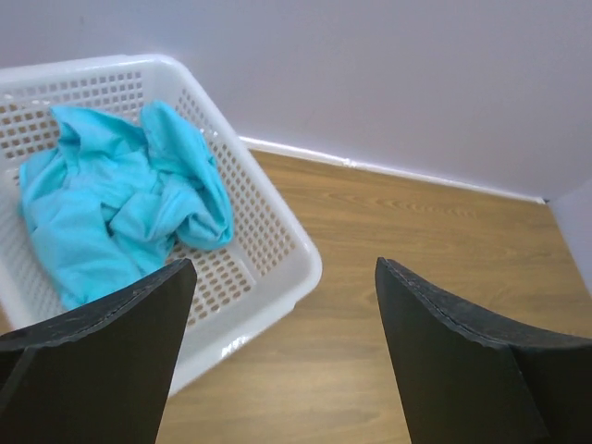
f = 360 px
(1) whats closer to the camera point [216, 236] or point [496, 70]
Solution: point [216, 236]
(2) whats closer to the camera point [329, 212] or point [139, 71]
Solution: point [139, 71]
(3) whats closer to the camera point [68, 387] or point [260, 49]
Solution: point [68, 387]
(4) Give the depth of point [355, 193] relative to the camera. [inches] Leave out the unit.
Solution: 24.1
